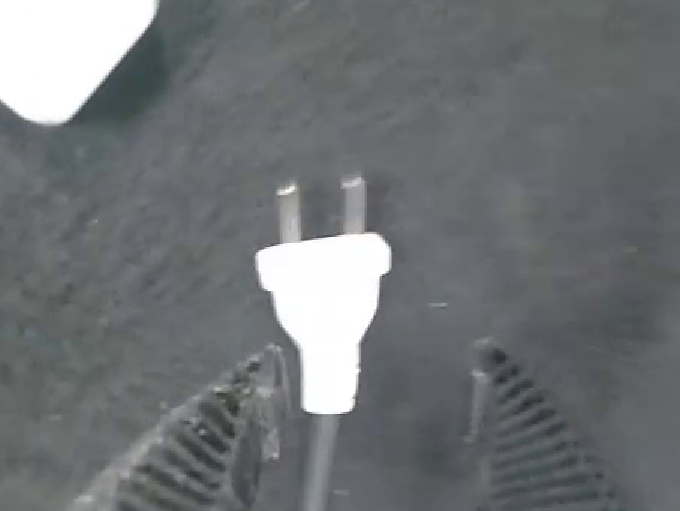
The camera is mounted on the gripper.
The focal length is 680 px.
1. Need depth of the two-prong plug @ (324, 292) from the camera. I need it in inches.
roughly 5.3 in
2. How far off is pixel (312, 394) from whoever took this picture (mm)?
roughly 147 mm
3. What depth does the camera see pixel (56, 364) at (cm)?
roughly 13.9 cm
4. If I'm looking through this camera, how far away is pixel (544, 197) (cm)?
roughly 15.4 cm
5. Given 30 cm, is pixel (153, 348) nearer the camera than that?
yes
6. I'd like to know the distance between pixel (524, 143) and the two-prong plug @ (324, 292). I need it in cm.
roughly 5.6 cm
